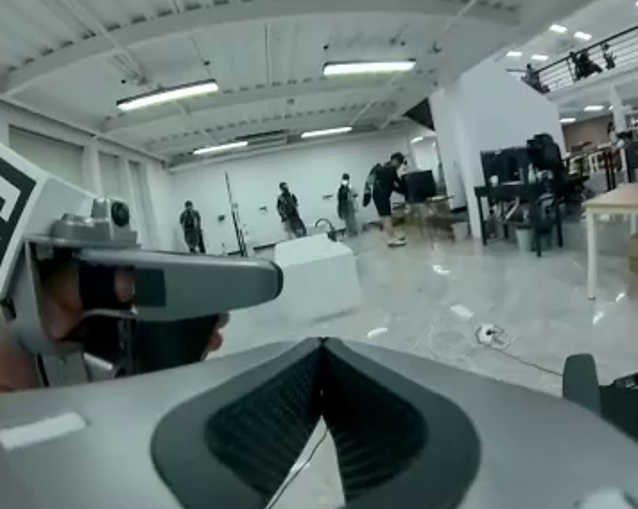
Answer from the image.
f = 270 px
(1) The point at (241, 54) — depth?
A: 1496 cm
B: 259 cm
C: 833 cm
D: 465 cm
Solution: B: 259 cm
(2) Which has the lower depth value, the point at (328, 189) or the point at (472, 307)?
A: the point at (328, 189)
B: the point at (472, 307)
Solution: B: the point at (472, 307)
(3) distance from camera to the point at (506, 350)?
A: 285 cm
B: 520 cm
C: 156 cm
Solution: C: 156 cm
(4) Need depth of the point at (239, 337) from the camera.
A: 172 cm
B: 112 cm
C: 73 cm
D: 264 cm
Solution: D: 264 cm
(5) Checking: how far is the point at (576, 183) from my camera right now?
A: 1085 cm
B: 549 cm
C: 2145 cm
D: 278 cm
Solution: D: 278 cm
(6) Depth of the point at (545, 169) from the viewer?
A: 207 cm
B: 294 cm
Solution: B: 294 cm
